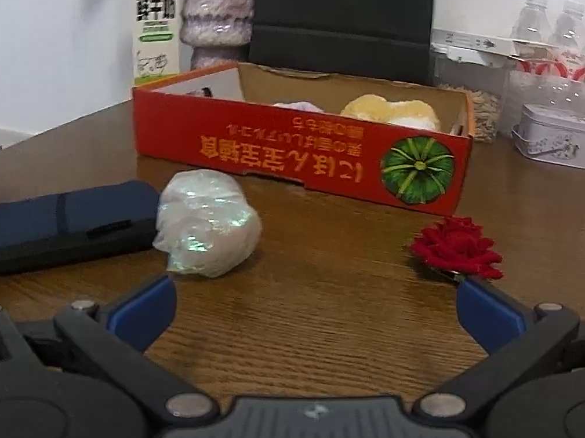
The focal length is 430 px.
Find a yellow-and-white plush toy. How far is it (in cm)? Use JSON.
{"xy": [411, 113], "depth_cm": 40.1}
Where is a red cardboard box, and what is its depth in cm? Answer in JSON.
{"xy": [218, 119], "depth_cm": 38.1}
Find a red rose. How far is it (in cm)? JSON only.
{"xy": [453, 244], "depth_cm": 24.9}
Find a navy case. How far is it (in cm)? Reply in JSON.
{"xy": [105, 221], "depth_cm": 24.9}
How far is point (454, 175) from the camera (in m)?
0.333
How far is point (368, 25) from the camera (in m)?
0.546
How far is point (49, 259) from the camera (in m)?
0.231
